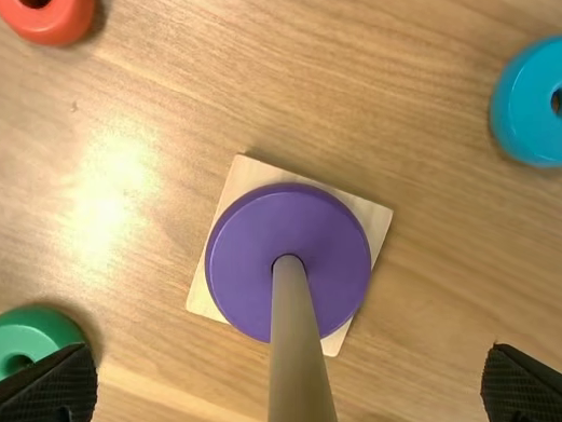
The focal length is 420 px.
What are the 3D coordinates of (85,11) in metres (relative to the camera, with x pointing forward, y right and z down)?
(0.197, -0.092, -0.094)

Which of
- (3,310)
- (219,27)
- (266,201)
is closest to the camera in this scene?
(266,201)

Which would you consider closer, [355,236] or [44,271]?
[355,236]

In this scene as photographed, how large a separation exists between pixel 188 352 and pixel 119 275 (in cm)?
5.8

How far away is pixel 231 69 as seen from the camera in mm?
214

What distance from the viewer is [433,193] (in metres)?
0.22

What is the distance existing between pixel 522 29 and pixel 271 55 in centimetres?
13.0

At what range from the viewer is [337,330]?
0.703 ft

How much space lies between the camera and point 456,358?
0.24m

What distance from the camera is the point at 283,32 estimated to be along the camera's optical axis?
0.21 meters

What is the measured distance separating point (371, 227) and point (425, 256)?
0.04m

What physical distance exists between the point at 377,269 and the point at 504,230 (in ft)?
0.24

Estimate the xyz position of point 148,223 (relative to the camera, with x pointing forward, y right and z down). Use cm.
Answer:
(22.6, -7.1, 0.7)

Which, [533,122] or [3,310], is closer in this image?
[533,122]

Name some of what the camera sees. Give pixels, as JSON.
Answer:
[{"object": "pale peg", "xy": [297, 386]}, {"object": "purple ring", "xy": [235, 261]}]

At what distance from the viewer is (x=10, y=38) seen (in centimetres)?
21.1

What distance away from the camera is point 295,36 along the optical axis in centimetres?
21.1

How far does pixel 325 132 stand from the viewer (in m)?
0.22
